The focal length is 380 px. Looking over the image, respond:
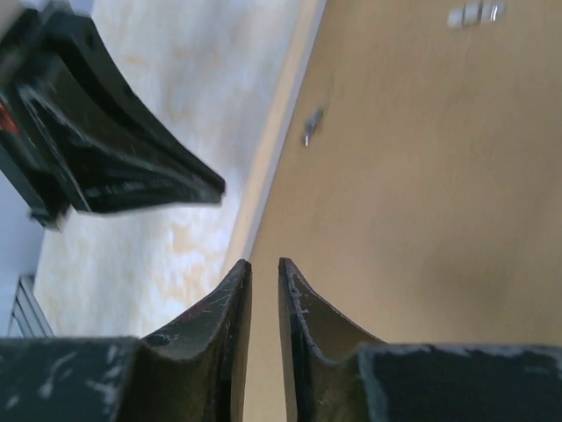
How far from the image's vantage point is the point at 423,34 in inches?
7.60

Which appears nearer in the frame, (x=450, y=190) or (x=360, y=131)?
(x=450, y=190)

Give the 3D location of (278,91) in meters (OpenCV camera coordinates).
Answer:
(-0.002, -0.082, 0.262)

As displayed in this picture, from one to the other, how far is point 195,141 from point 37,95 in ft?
0.577

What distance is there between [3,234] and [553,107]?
686mm

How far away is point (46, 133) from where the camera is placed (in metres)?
0.165

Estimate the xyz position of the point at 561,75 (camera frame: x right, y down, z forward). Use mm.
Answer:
(115, -56, 156)

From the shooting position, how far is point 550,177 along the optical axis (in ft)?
0.514

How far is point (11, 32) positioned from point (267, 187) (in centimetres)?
16.0

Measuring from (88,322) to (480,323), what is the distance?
0.420 m

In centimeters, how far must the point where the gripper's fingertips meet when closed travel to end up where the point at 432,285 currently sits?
8.9

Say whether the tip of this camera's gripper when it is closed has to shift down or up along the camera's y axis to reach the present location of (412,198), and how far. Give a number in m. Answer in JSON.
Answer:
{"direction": "up", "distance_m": 0.028}

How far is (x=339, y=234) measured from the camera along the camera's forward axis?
22.1 centimetres

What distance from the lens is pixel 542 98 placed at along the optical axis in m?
0.160

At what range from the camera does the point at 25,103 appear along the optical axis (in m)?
0.152

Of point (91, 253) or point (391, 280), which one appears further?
point (91, 253)

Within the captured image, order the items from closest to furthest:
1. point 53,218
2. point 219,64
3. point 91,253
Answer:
point 53,218, point 219,64, point 91,253

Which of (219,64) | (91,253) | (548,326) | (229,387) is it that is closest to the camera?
(229,387)

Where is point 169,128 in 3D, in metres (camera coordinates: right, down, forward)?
(-0.103, -0.076, 0.351)

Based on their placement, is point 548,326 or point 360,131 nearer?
point 548,326

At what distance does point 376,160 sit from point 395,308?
7.9 centimetres

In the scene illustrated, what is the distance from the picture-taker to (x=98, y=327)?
418 millimetres

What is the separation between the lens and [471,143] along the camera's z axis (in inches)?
6.98

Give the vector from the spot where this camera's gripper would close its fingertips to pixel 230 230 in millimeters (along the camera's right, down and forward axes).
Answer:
(-32, -7, 136)

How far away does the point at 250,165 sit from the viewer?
27.5 cm

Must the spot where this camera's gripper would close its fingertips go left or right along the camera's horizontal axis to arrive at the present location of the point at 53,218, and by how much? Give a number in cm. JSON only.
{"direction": "left", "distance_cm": 11.8}

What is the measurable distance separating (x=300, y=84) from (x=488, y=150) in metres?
0.126
